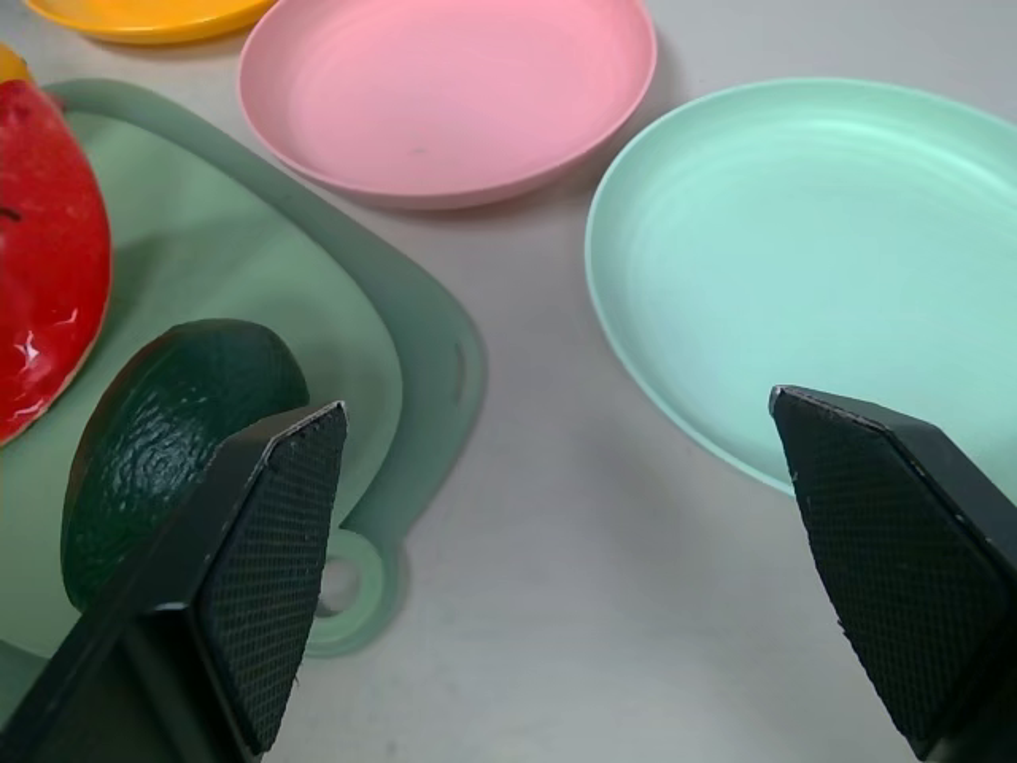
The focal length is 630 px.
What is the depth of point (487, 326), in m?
0.23
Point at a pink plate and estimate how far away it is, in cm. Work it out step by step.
Pixel: (418, 104)
Opposite edges: (242, 104), (638, 104)
Span in pixels = 638 - 242 = 396 px
Real span ≈ 17.4 cm
Depth = focal length × real span / span in pixels = 630 × 17.4 / 396 = 27.7 cm
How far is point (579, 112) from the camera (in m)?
0.28
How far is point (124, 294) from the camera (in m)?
0.25
